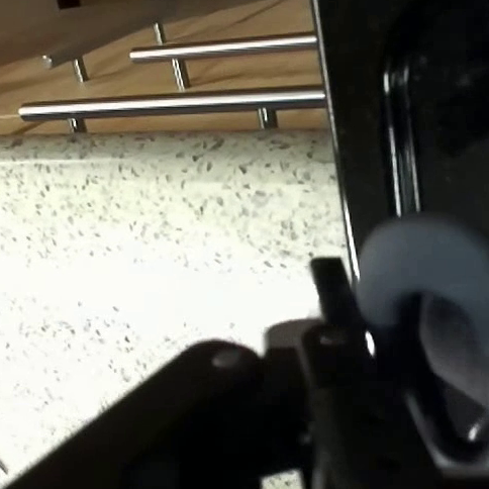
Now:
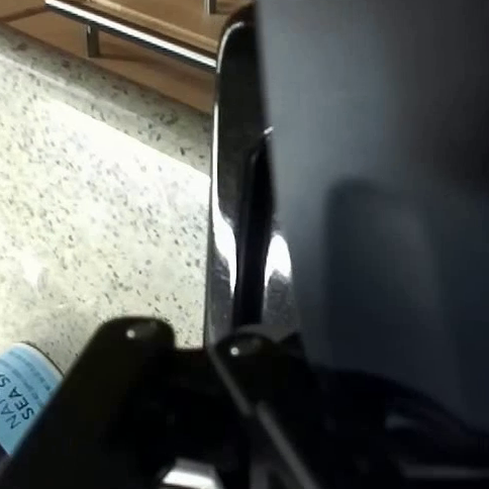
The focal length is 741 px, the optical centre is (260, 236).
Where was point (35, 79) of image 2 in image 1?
[43, 167]
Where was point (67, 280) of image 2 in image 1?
hidden
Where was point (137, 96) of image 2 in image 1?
[167, 138]
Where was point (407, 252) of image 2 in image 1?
moved
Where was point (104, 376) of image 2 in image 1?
on the gripper
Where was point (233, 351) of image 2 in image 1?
on the gripper
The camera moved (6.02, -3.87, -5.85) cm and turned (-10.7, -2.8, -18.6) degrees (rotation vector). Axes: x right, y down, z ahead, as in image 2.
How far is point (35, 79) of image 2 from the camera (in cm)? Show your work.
Same point in image 1: (43, 167)
Lens distortion: small
Without the rotation = (43, 167) rotated by (10.7, 2.8, 18.6) degrees = (130, -36)
Parallax in y = -36 - 79 = -115 px
Pixels from centre = -36 - 236 = -272 px
Depth = (focal length × move down - pixels from centre × move ahead) / parallax = (741 × (-3.87) - (-272) × (-5.85)) / (-115) = (-2867.67 - 1591.2) / (-115) = -4458.87 / (-115) = 38.8 cm
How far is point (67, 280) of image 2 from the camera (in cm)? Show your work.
Same point in image 1: hidden, so can't triangulate
Depth ≈ 45.5 cm
